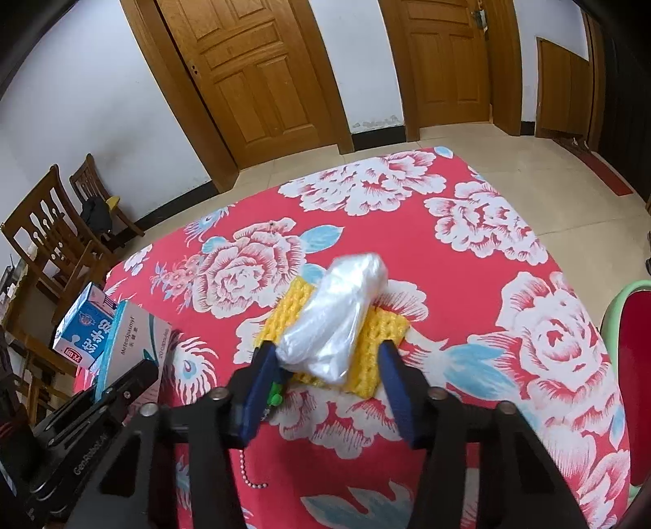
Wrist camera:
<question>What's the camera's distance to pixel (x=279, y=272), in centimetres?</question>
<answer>About 19.9 centimetres.</answer>
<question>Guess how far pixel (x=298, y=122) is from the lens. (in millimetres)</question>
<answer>It's 1434 millimetres away.</answer>
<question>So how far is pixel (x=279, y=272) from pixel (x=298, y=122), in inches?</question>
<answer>I'd say 64.9 inches.</answer>
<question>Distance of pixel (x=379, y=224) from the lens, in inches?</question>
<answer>Its depth is about 7.9 inches.</answer>
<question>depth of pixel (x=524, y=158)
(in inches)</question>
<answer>Roughly 41.0 inches from the viewpoint.</answer>
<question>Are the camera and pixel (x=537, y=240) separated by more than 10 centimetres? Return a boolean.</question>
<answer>True</answer>
